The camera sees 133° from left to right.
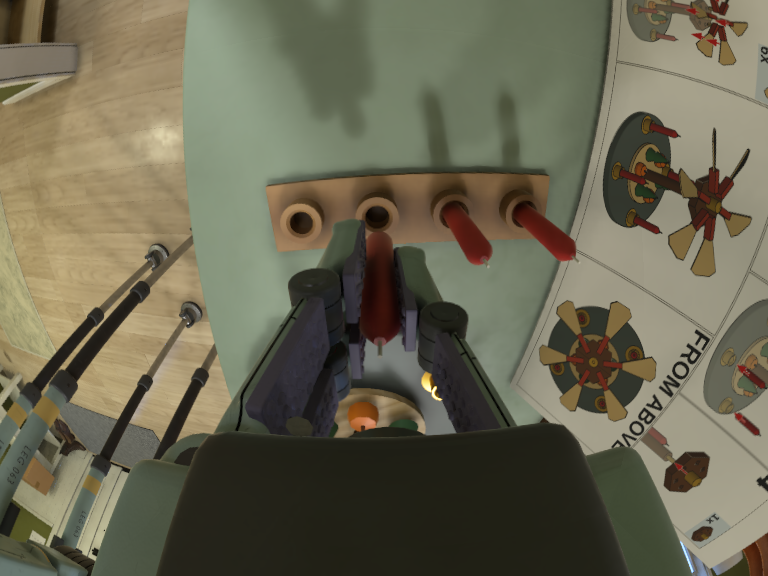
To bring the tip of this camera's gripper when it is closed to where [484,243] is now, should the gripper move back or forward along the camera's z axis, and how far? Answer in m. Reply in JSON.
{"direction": "forward", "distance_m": 0.021}

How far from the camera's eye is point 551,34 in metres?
0.158

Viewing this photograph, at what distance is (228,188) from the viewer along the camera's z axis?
212mm

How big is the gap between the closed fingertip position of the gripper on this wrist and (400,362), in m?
0.155

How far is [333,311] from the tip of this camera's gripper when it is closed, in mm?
44

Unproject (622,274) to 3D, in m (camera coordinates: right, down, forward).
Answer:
(0.174, -0.010, 0.198)

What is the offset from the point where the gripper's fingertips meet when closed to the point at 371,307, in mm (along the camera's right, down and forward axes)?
(-3, 8, -23)

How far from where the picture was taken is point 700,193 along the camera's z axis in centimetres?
13.4

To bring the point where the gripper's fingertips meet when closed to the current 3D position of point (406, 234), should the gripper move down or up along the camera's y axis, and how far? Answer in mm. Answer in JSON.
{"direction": "up", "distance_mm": 36}

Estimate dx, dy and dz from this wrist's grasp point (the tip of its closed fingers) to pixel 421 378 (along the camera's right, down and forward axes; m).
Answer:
(0.034, 0.081, 0.151)

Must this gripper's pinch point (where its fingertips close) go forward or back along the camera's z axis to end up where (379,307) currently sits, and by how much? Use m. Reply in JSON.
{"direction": "back", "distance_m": 0.024}

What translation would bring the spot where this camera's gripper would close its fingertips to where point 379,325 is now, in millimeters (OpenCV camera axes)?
(0, 13, -28)

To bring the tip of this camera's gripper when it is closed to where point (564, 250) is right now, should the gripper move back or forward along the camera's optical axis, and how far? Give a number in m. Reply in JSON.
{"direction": "forward", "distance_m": 0.020}

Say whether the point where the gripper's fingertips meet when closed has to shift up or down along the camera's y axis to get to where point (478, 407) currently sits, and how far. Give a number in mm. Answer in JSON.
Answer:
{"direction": "down", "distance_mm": 28}

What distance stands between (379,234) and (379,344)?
0.076m

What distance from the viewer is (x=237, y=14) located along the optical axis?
148 millimetres

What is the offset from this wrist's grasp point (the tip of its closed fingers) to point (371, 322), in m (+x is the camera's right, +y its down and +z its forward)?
(-0.003, 0.012, -0.026)

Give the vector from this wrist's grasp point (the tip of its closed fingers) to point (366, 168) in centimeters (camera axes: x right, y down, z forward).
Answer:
(-1.0, -7.8, 7.7)

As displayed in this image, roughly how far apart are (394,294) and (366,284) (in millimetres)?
12

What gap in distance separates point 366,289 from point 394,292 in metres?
0.010
